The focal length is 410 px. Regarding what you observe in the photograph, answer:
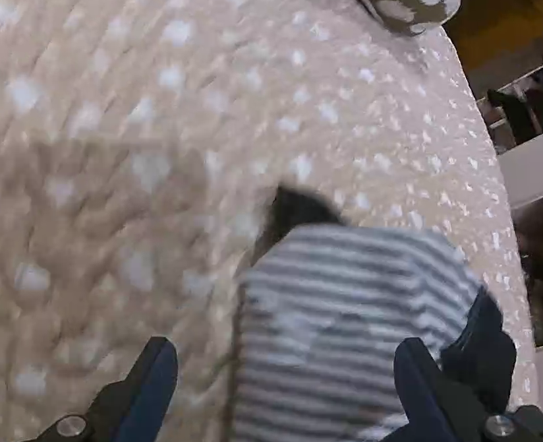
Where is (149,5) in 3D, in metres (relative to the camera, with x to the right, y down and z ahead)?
(-0.067, -0.118, 0.193)

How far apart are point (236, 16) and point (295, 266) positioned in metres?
0.169

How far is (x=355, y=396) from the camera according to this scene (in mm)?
131

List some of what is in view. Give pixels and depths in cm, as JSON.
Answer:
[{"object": "dotted bedspread", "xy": [26, 90], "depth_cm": 13.1}, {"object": "bundled striped navy pants", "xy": [322, 388], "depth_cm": 13.2}]

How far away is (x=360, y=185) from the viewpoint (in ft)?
0.832

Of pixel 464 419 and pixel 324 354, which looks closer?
pixel 464 419

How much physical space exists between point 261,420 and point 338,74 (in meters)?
0.254

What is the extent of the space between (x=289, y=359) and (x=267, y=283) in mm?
33

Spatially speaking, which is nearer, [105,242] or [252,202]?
[105,242]

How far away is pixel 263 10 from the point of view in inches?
10.21

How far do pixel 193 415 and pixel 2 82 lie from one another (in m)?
0.145

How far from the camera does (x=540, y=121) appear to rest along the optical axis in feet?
5.804

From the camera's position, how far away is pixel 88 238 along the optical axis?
0.130 metres

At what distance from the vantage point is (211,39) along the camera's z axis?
21.3cm

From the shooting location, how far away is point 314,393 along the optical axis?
0.131 metres

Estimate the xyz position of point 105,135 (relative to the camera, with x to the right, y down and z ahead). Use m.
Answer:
(-0.066, -0.034, 0.148)

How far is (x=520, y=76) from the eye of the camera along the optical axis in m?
1.938

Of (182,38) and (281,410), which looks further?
(182,38)
